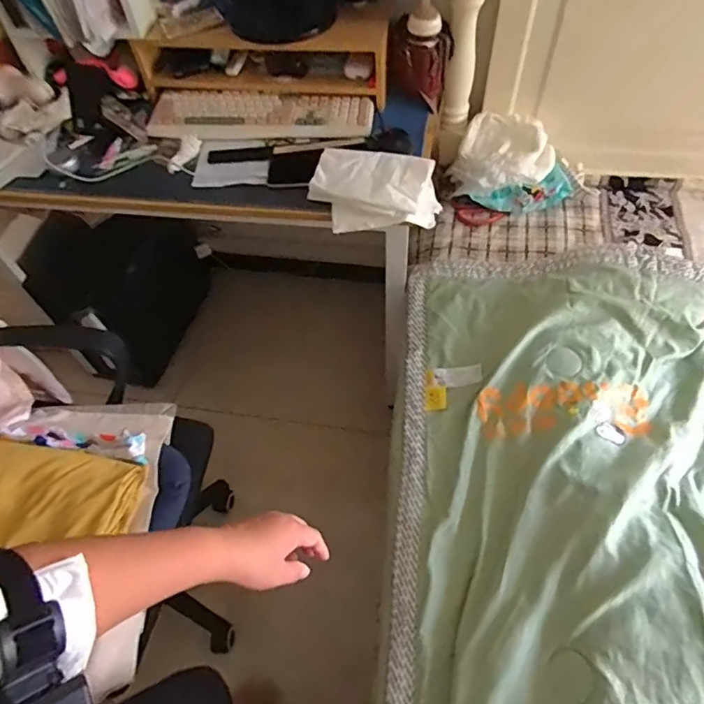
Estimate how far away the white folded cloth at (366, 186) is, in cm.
86.8
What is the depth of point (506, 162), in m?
1.051
